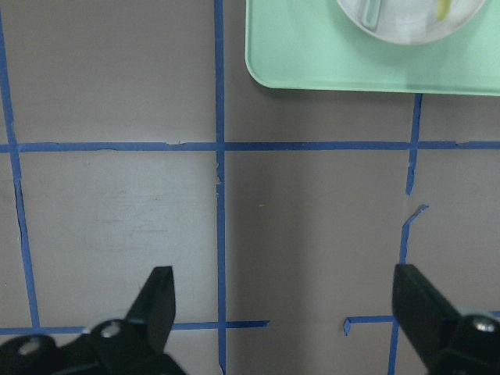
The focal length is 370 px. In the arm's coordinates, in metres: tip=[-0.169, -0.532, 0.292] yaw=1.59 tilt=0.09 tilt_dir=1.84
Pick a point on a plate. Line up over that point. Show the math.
Plate: at (394, 21)
Going straight down, the gripper lands at: (250, 175)
Gap right in the image ≈ 0.164 m
Gap up in the image ≈ 0.173 m
Image right, in the arm's axes = (cos(yaw), sin(yaw)) = (cos(1.59), sin(1.59)) = (-0.019, 1.000)
Image up, in the arm's axes = (-sin(yaw), cos(yaw)) = (-1.000, -0.019)
Move = gap right × image right + gap up × image up = 0.164 × (-0.019, 1.000) + 0.173 × (-1.000, -0.019) = (-0.176, 0.161) m
Target = tip + move = (-0.169, -0.532) + (-0.176, 0.161) = (-0.345, -0.371) m
Length of the move = √((-0.176)² + 0.161²) = 0.239 m
Already lined up (within 0.02 m)? 0.239 ≥ 0.02, so no
